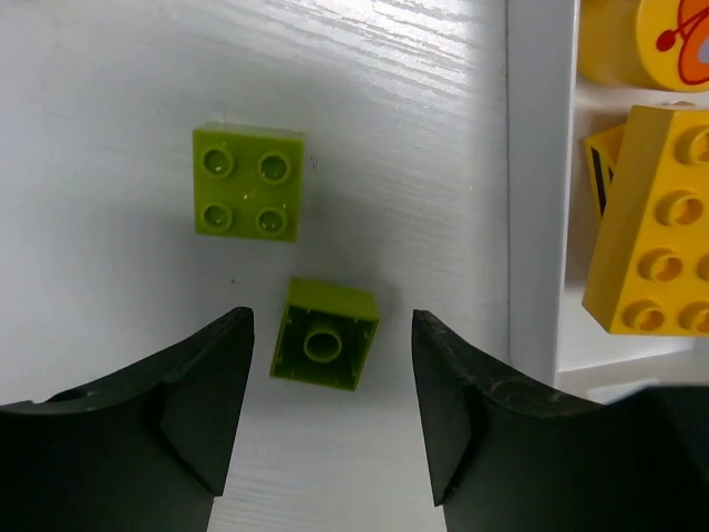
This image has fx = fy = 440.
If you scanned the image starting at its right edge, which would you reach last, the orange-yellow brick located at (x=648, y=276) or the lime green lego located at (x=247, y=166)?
the lime green lego

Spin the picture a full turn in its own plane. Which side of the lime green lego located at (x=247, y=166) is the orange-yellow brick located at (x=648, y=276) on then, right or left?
right

